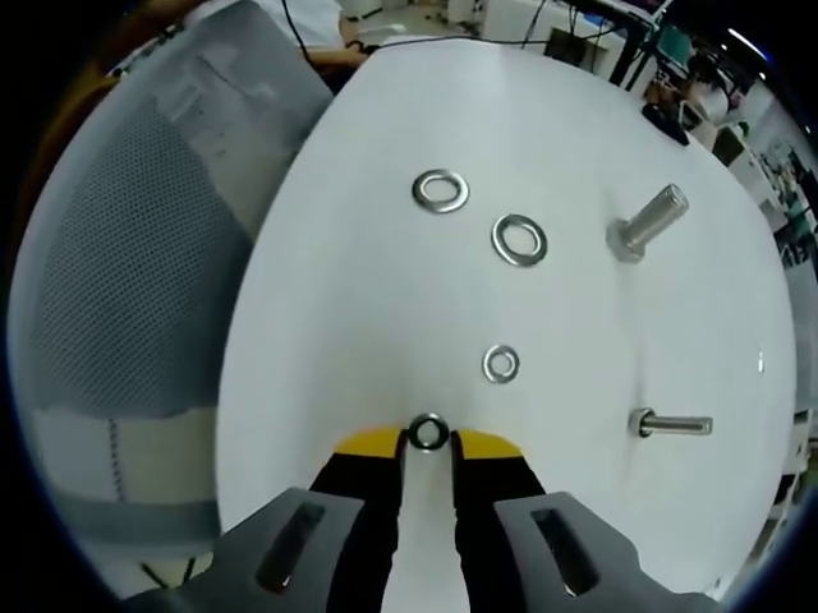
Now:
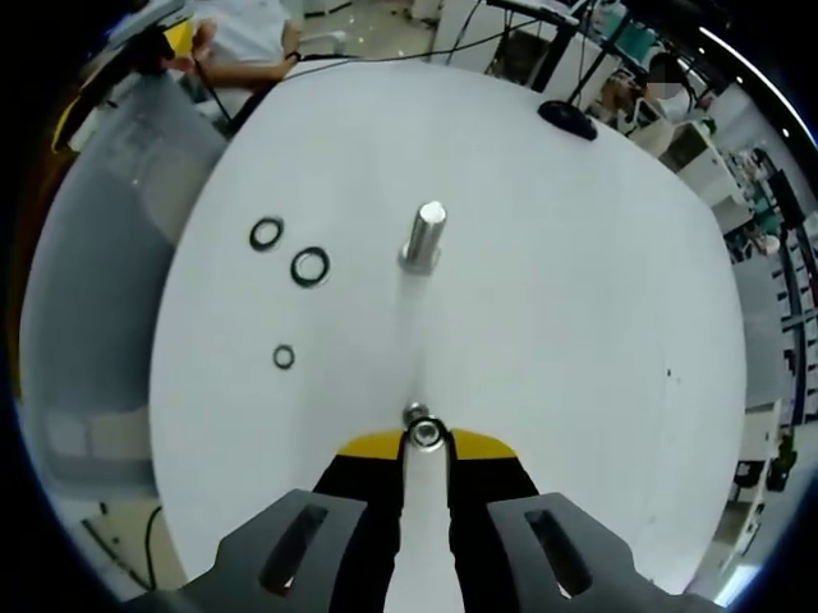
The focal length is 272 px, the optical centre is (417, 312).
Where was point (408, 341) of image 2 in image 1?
[631, 335]
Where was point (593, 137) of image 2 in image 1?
[686, 142]
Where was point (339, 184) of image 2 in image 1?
[515, 149]
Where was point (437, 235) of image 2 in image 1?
[674, 217]
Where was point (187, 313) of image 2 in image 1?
[298, 296]
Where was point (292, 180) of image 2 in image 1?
[451, 135]
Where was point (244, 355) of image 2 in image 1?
[427, 363]
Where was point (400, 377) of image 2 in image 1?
[628, 377]
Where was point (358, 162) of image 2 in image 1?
[525, 131]
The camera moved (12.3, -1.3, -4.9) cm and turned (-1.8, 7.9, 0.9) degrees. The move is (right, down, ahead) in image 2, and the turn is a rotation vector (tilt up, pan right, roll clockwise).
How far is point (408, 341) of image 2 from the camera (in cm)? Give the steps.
Match in image 1: (631, 335)
Lens distortion: too large to triangulate
Depth ≈ 20.0 cm
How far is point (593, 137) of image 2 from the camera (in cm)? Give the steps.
Match in image 1: (686, 142)
Lens distortion: too large to triangulate
Depth ≈ 29.9 cm
